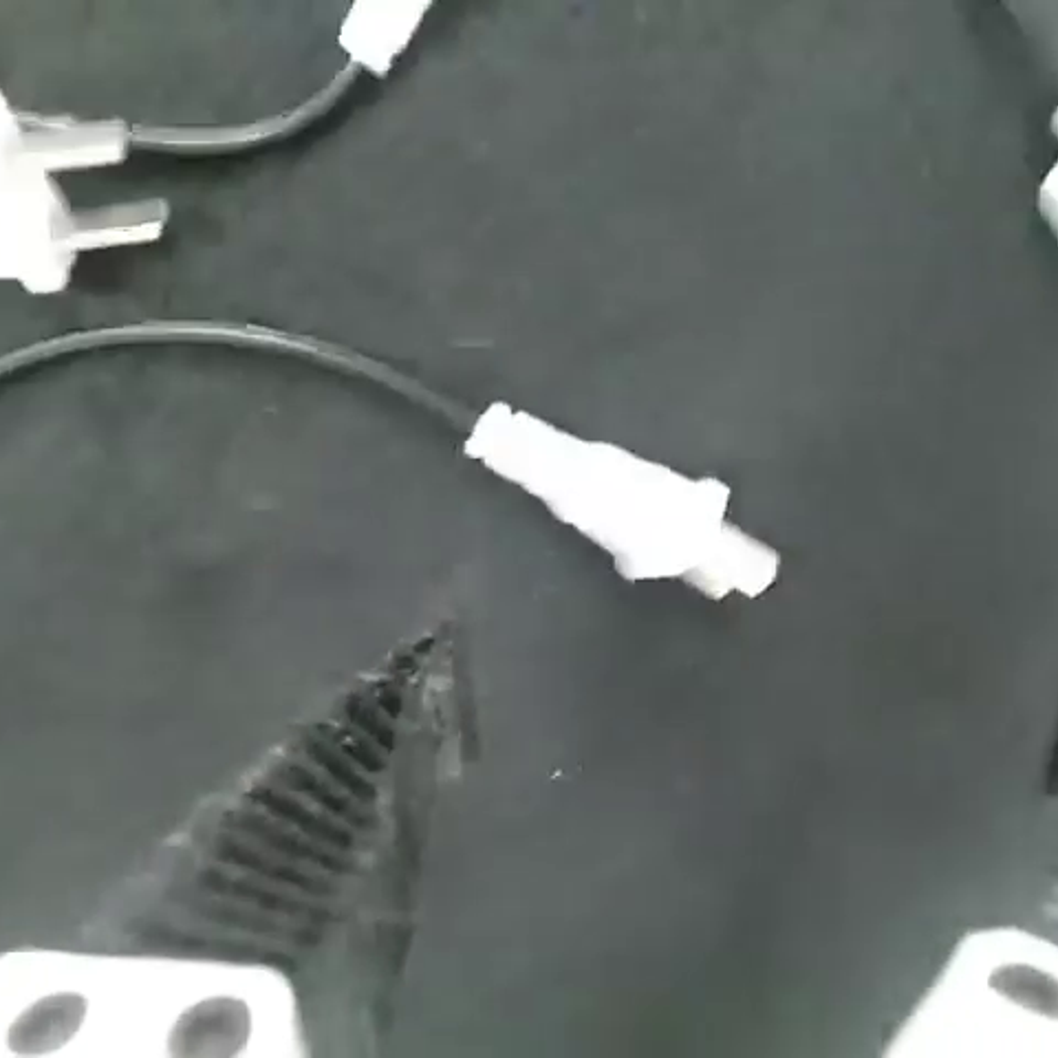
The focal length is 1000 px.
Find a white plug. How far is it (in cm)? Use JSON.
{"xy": [660, 519], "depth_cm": 16.5}
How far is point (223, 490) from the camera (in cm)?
15.4
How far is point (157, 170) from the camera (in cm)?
14.2
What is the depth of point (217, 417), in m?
0.151
